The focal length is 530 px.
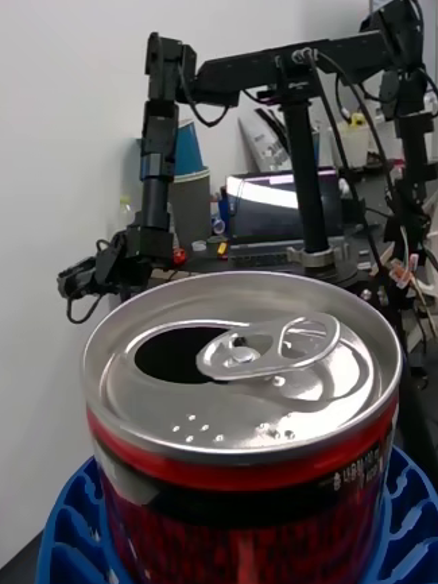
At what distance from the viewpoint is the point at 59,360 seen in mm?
1543

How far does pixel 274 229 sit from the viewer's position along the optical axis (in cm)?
166.5

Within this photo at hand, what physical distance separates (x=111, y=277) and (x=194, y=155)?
44.58 inches

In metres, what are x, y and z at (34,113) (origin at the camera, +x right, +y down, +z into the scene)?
(-0.478, -0.462, 1.370)

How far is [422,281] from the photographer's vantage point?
199.2 centimetres

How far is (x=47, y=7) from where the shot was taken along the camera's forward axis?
1365 millimetres

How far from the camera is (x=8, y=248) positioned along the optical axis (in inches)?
53.42

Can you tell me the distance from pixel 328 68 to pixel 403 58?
102mm

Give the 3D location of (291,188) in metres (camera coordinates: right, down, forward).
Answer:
(0.231, -0.330, 1.664)

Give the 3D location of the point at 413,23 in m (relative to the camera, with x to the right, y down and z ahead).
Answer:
(0.231, -0.319, 0.603)

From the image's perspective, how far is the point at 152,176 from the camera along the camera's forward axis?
59.1 centimetres

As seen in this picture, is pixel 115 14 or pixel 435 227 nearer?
pixel 115 14

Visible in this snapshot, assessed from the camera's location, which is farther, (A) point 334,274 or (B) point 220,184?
(B) point 220,184

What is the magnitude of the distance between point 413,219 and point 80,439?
1.300m

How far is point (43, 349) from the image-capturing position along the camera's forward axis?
149.2 cm

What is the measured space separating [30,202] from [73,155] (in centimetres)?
20.1

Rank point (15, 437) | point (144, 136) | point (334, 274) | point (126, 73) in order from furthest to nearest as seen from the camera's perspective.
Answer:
point (126, 73) → point (15, 437) → point (334, 274) → point (144, 136)

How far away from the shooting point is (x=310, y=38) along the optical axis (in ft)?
8.876

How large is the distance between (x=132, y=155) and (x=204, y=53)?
0.571 m

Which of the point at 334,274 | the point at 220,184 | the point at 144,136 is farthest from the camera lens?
the point at 220,184

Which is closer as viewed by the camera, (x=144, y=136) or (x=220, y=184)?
(x=144, y=136)

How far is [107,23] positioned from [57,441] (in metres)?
1.236

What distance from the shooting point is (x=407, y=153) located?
67.2 cm
